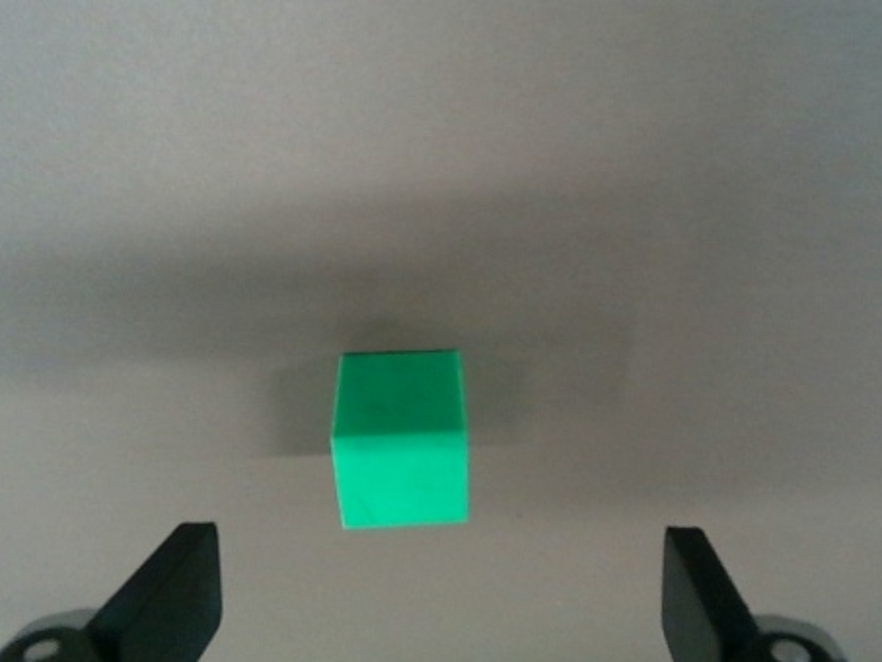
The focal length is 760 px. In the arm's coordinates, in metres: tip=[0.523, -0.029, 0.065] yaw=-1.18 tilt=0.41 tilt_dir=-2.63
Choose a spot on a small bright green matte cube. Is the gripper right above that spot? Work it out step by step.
Small bright green matte cube: at (402, 441)
Spot straight below the gripper: (442, 492)
Gap right in the image ≈ -0.008 m
Gap up in the image ≈ 0.017 m
Image right, in the arm's axes = (cos(yaw), sin(yaw)) = (cos(-1.18), sin(-1.18)) = (0.381, -0.925)
Image up, in the arm's axes = (-sin(yaw), cos(yaw)) = (0.925, 0.381)
Move = gap right × image right + gap up × image up = -0.008 × (0.381, -0.925) + 0.017 × (0.925, 0.381) = (0.013, 0.014) m
Target = tip + move = (0.523, -0.029) + (0.013, 0.014) = (0.536, -0.015) m
Length of the move = √(0.013² + 0.014²) = 0.019 m
Lined up (within 0.02 m)? 0.019 < 0.02, so yes
